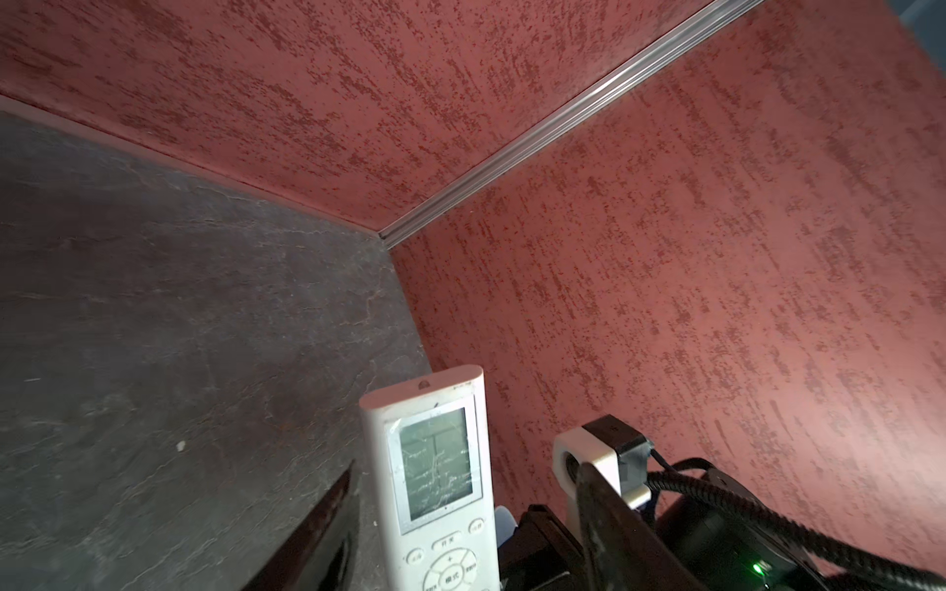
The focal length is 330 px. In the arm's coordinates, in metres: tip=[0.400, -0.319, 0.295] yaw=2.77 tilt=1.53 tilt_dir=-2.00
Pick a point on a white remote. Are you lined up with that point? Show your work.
White remote: at (422, 417)
Where the gripper would land if it went straight down: below the image
Error right in the image ≈ 0.005 m
Error up in the image ≈ 0.039 m
Image right, in the arm's axes = (cos(yaw), sin(yaw)) = (cos(2.77), sin(2.77)) = (-0.932, 0.363)
Image up, in the arm's axes = (-sin(yaw), cos(yaw)) = (-0.363, -0.932)
Move = error right × image right + error up × image up = 0.005 × (-0.932, 0.363) + 0.039 × (-0.363, -0.932) = (-0.019, -0.035) m
New position = tip + move = (0.400, -0.319) + (-0.019, -0.035) = (0.381, -0.354) m
Length of the move = √((-0.019)² + (-0.035)²) = 0.040 m
Lined up (within 0.02 m)? 0.040 ≥ 0.02, so no
